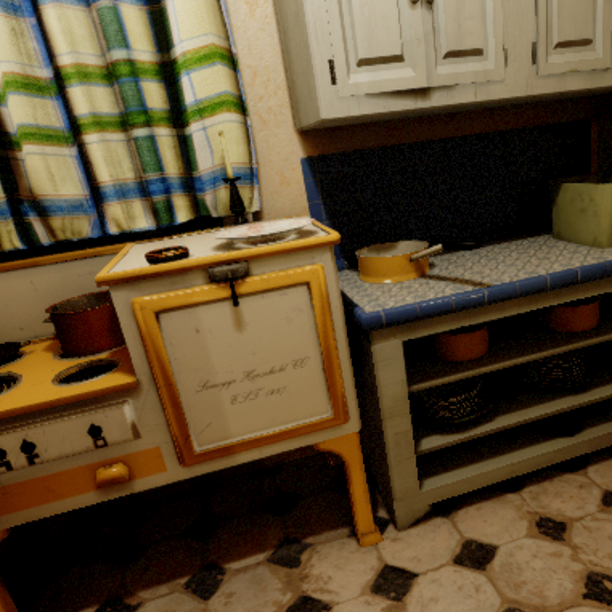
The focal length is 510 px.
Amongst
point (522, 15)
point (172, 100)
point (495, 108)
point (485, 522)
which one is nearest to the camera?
point (522, 15)

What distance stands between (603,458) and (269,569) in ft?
4.35

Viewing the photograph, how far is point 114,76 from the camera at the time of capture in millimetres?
1766

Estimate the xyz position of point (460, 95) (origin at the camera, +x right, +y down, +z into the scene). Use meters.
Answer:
(0.48, -0.64, 1.55)

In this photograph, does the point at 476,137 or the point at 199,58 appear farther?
the point at 476,137

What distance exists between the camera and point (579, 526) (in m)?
1.56

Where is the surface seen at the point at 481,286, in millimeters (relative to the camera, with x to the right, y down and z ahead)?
(558, -58, 1559)

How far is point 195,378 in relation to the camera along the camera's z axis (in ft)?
4.79

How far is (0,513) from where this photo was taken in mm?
1479

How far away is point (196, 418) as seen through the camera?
149 centimetres

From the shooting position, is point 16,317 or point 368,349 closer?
point 368,349

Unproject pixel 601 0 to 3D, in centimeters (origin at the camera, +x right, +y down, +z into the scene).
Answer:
(93, -95, 153)

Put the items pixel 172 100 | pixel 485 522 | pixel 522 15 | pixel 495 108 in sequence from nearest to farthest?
pixel 522 15 → pixel 485 522 → pixel 172 100 → pixel 495 108

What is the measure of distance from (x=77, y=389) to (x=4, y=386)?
12.1 inches

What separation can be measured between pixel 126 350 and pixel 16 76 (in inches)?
34.6

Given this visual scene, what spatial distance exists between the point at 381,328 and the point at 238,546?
98 cm

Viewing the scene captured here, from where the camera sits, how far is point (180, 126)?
6.05 ft

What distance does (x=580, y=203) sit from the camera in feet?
5.98

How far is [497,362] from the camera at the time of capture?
169 cm

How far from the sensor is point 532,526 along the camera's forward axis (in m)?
1.61

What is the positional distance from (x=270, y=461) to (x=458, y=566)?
99cm

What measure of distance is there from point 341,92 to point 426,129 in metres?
0.67

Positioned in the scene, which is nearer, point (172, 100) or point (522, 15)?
point (522, 15)
